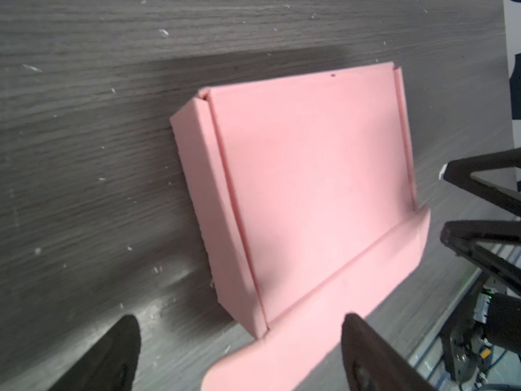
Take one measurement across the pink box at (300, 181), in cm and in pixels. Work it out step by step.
True span ~ 13.8 cm
Edges: (289, 77), (321, 358)
Apparent span = sqrt((321 - 289)**2 + (358 - 77)**2) = 283 px
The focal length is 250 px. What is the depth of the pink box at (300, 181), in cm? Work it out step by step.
Depth = focal length * true span / apparent span = 250 * 13.8 / 283 = 12.2 cm
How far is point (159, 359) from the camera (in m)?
0.132
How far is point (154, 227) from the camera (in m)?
0.130
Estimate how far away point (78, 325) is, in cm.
11.4
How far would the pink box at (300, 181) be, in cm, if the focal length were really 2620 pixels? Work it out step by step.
Depth = focal length * true span / apparent span = 2620 * 13.8 / 283 = 127.8 cm
